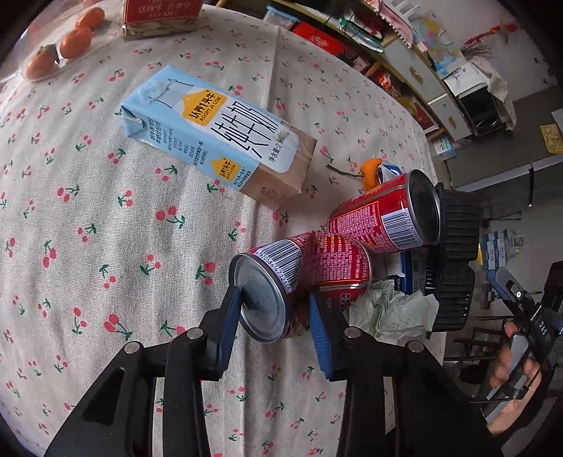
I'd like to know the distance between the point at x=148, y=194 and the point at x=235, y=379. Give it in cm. Just about 13.0 cm.
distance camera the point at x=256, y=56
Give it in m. Somewhere near 0.170 m.
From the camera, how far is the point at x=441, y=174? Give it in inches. Close to 48.7 in.
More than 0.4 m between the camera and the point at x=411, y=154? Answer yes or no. No.
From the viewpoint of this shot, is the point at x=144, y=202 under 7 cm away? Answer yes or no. No.
